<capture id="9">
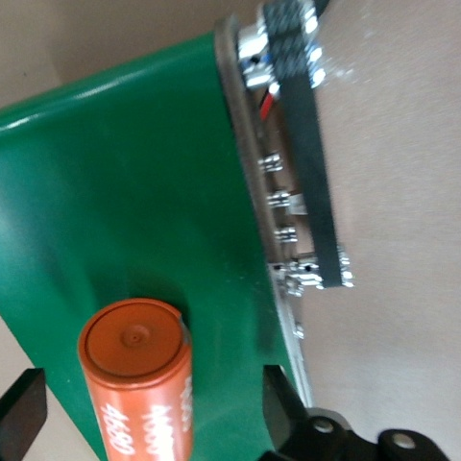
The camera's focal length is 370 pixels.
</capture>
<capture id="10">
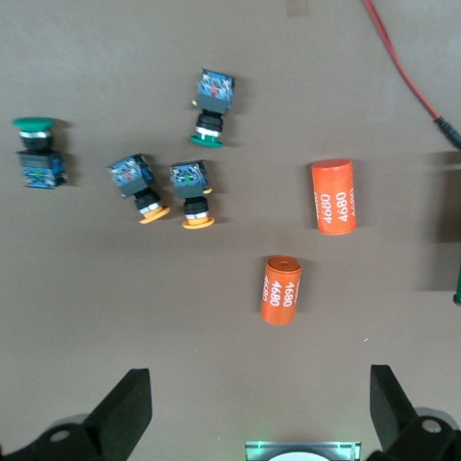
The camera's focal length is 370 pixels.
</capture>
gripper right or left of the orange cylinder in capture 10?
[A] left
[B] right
[A]
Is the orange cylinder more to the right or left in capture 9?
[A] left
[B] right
[A]
